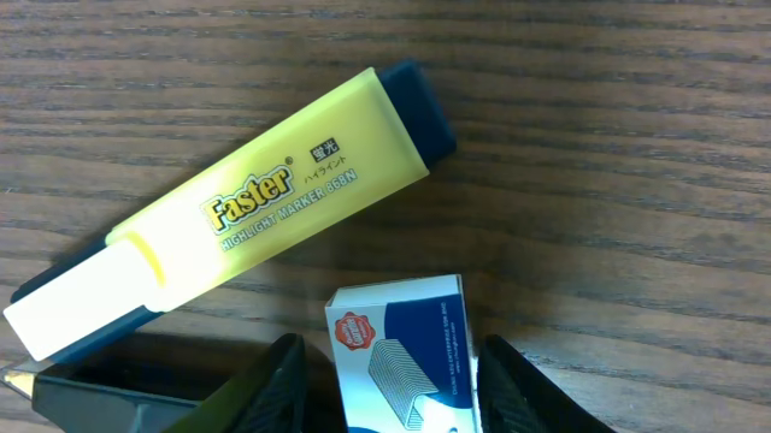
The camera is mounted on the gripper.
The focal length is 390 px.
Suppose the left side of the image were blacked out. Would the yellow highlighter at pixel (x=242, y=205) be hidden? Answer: yes
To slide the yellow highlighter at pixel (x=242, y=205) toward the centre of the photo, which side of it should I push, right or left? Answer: left
